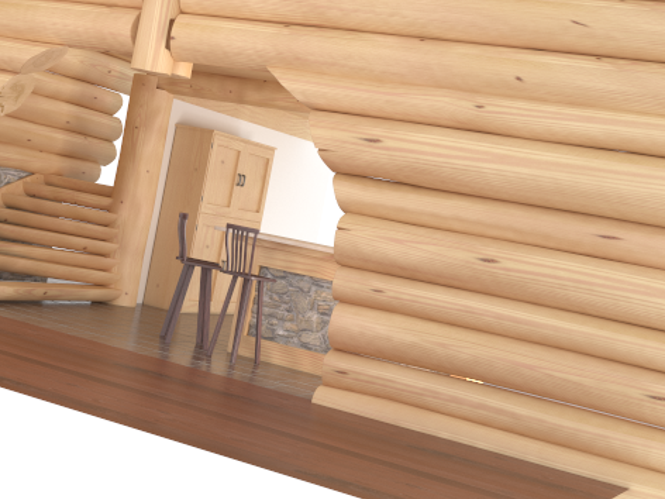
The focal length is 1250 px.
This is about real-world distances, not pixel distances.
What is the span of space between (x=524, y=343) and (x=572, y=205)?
3.76 feet

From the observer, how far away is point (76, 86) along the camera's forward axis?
16112 millimetres

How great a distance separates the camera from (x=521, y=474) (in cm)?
923

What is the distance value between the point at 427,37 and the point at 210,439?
4.27 meters

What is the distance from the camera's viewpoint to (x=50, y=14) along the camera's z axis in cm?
1207

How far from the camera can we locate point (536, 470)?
9.54 m

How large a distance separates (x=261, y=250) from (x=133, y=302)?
335cm

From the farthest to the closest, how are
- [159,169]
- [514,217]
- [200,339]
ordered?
[159,169] → [200,339] → [514,217]

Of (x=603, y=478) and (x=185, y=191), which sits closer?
(x=603, y=478)

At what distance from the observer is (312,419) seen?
31.9 feet

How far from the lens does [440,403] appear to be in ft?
33.7

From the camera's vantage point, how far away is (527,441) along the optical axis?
997cm

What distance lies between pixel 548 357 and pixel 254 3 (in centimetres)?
405

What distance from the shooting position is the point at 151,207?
616 inches

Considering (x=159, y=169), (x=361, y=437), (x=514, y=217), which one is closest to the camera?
(x=361, y=437)

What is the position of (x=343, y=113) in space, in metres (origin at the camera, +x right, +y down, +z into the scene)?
(0.09, -1.19, 10.96)

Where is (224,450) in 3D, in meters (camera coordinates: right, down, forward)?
(-0.67, 1.25, 7.82)

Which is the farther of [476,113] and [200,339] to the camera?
[200,339]

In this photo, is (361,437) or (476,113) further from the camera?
(476,113)

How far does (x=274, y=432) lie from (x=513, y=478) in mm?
1695

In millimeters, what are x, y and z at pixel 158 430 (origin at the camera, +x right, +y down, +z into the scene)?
(-1115, 1163, 8003)

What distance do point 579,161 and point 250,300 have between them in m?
4.22

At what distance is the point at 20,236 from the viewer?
14.8 meters
